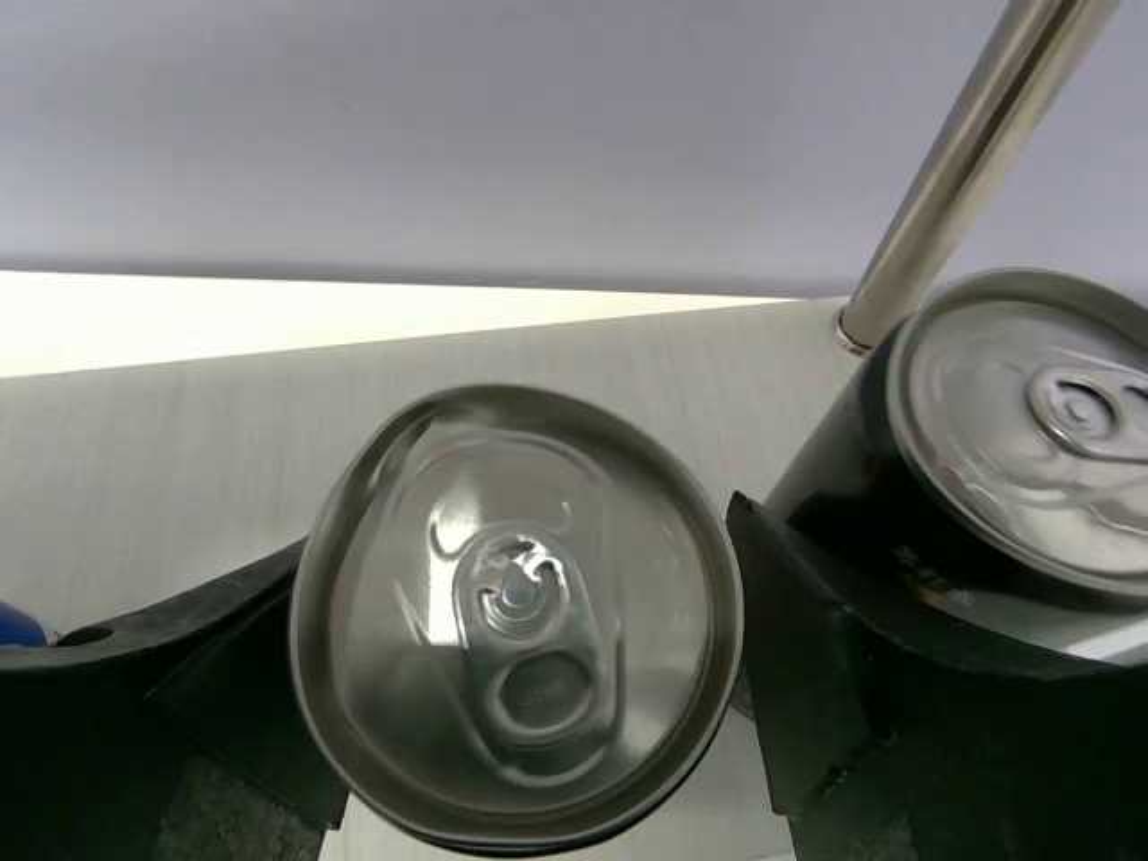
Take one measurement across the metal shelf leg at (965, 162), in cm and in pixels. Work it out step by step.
Real size ≈ 2.3 cm
Edges: (934, 142), (995, 182)
Apparent size = √((995 − 934)² + (182 − 142)²) = 73 px
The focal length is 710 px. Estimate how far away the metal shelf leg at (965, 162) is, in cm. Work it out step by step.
Distance = focal length × real size / apparent size = 710 × 2.3 / 73 = 22.4 cm
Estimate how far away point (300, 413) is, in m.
0.26
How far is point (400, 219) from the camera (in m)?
0.35
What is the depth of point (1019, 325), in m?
0.11
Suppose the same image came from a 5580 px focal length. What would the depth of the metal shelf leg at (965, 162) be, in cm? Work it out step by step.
Distance = focal length × real size / apparent size = 5580 × 2.3 / 73 = 175.8 cm
